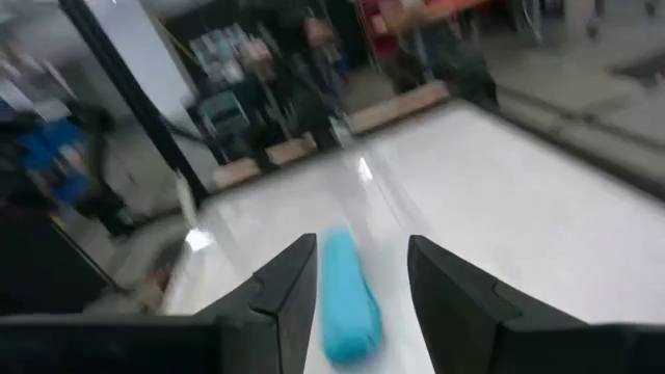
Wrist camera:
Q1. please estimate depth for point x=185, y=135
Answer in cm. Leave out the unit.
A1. 86

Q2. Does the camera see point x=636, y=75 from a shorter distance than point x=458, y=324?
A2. No

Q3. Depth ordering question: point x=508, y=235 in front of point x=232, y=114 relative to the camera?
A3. Yes

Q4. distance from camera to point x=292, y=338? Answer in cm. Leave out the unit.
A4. 7

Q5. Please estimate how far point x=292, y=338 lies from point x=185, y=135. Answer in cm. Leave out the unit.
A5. 88

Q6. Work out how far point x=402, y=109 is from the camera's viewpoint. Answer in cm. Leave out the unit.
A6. 94

